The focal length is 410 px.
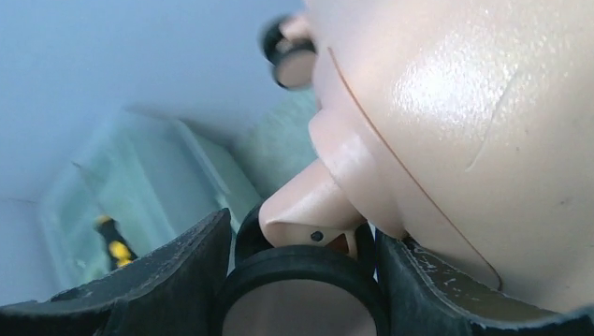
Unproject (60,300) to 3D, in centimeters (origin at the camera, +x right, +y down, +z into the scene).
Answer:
(-4.3, 2.4, 7.5)

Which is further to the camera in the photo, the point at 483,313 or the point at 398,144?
the point at 398,144

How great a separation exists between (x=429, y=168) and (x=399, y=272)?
0.028 metres

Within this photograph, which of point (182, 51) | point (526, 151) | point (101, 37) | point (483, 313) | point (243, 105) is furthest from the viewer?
point (243, 105)

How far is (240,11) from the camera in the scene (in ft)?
1.674

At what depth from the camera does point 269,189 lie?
2.021 feet

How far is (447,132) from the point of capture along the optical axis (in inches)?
3.83

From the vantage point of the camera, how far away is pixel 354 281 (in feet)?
0.375

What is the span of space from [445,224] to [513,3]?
56 millimetres

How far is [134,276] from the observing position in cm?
9.0

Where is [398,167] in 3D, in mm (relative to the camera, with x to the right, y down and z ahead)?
(27, 0, 104)

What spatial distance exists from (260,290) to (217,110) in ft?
1.710

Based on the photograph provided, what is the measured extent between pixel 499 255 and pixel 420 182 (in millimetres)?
30

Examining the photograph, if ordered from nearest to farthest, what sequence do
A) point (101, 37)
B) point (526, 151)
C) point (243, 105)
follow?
point (526, 151), point (101, 37), point (243, 105)

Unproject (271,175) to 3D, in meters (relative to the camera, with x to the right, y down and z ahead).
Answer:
(-0.038, 0.012, 0.620)

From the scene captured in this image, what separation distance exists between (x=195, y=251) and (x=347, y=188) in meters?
0.044

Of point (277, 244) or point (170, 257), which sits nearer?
point (170, 257)

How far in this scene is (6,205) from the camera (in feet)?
1.791

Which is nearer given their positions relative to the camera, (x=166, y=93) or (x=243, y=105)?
(x=166, y=93)

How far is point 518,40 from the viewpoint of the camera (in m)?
0.088

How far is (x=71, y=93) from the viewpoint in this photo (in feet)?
1.591

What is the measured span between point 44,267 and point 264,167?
0.315 metres

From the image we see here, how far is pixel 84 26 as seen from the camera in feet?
1.434
